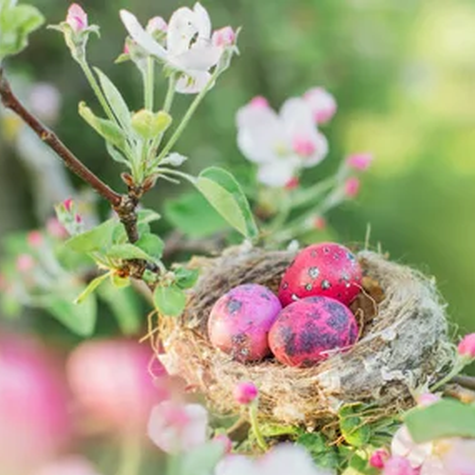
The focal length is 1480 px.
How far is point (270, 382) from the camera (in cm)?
52.4
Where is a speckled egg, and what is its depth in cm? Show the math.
Position in the image: (312, 330)
Edge pixels: (270, 345), (354, 317)
Size in the image = sqrt((354 - 270)**2 + (345 - 317)**2) = 89 px
True size ~ 3.3 cm
Distance = focal length * true size / size in the image = 1480 * 3.3 / 89 = 54.9 cm
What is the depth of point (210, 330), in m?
0.563
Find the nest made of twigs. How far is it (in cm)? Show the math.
Position in the image: (334, 380)
Edge pixels: (157, 340), (450, 347)
Size in the image = sqrt((450 - 157)**2 + (347 - 340)**2) = 293 px
True size ~ 10.7 cm
Distance = focal length * true size / size in the image = 1480 * 10.7 / 293 = 54.0 cm
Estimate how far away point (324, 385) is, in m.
0.509
